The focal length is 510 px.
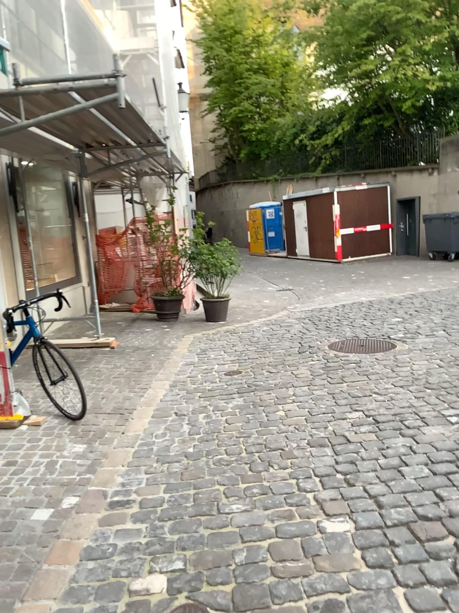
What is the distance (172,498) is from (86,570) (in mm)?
622

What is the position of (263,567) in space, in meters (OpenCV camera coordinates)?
(0.14, 1.11, 2.14)

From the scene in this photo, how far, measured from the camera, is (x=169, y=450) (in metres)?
3.30

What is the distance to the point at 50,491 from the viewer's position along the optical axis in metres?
2.85

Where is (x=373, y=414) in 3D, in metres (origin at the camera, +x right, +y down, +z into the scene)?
(1.02, 0.78, 3.63)

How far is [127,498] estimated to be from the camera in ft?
9.04

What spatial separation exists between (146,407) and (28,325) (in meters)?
1.10

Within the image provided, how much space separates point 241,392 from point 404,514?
2041 millimetres

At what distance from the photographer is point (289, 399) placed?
13.3 ft

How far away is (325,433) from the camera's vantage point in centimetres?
338

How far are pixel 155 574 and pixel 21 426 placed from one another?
200 centimetres

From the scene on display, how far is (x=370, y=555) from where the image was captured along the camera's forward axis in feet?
7.10

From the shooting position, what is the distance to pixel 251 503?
2.63 m

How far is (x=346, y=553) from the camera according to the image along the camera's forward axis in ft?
7.19

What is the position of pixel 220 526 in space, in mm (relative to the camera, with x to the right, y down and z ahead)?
(-51, 1071, 2451)

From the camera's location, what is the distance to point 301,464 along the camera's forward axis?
9.80 feet
